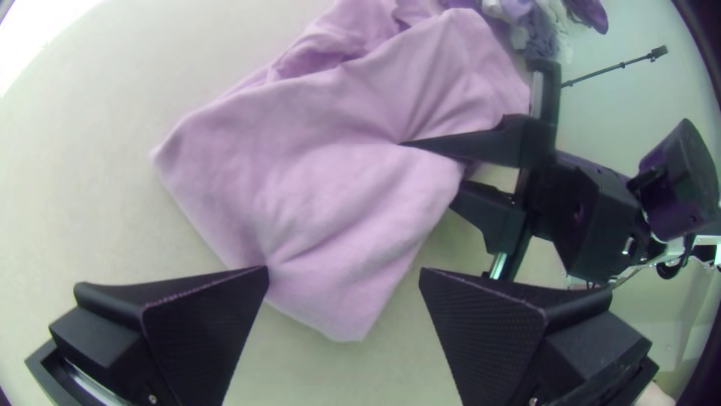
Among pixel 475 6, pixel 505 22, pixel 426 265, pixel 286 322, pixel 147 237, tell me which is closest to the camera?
pixel 147 237

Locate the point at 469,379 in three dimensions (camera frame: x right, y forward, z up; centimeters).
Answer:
(4.2, 6.4, -5.6)

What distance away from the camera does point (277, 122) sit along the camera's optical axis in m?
0.11

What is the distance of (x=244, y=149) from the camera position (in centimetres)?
10.8

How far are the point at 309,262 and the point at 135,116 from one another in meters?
0.13

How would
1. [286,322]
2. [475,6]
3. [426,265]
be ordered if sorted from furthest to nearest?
[475,6]
[426,265]
[286,322]

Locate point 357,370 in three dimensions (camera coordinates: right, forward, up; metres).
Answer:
(0.010, 0.144, -0.105)

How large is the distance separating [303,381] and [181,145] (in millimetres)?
145

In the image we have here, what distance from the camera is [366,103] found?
128 millimetres

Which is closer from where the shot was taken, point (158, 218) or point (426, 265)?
point (158, 218)

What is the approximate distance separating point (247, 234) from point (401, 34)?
14.5 centimetres

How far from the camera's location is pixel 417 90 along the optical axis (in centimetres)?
14.3

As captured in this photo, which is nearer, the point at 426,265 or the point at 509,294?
the point at 509,294

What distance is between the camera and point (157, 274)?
0.10m

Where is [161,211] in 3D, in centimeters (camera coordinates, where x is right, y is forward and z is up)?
(-8.9, 10.5, -0.2)

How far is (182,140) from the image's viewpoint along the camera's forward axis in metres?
0.10

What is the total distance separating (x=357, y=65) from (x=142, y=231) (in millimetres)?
142

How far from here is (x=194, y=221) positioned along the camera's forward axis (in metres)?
0.11

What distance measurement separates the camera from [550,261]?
29.8 centimetres

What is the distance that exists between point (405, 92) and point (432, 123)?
0.03m

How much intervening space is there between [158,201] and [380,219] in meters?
0.11

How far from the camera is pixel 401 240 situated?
0.397 feet

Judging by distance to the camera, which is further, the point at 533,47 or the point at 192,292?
the point at 533,47
